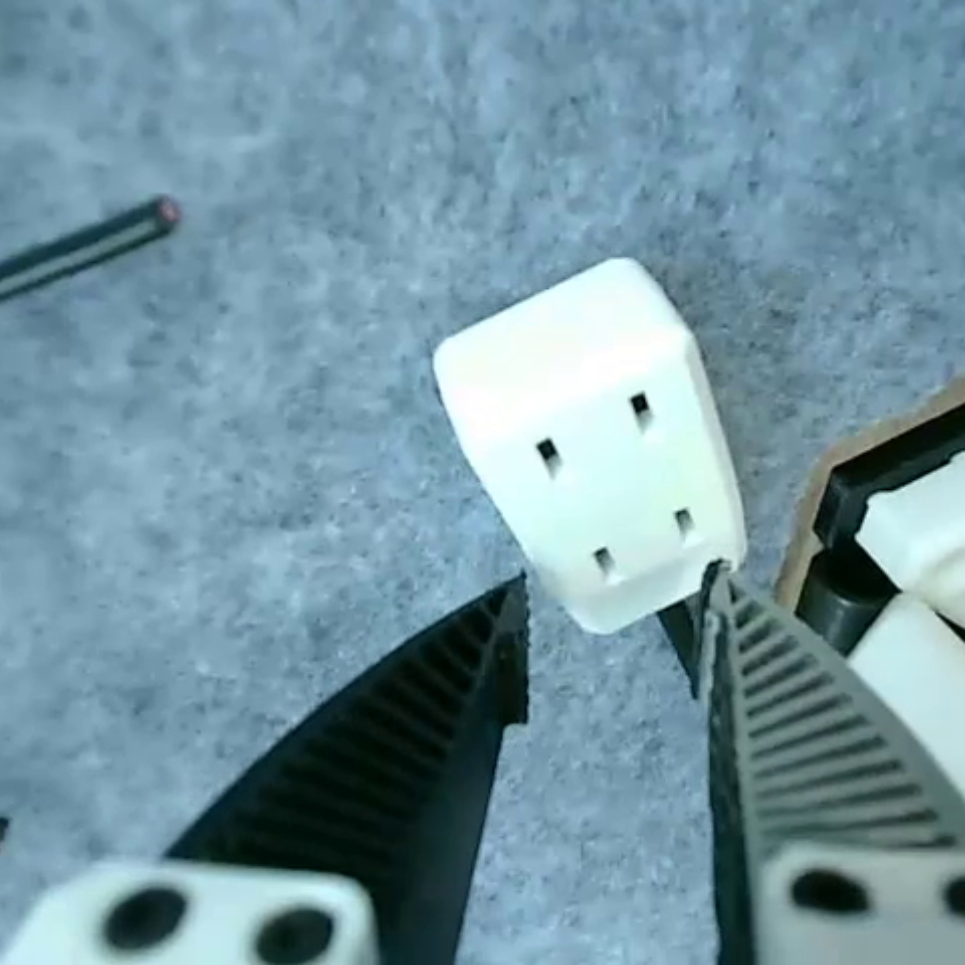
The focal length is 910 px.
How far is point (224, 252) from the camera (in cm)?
10.7
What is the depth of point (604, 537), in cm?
12.2
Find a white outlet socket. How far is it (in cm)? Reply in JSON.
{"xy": [586, 441], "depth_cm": 11.2}
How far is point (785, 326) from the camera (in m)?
0.131
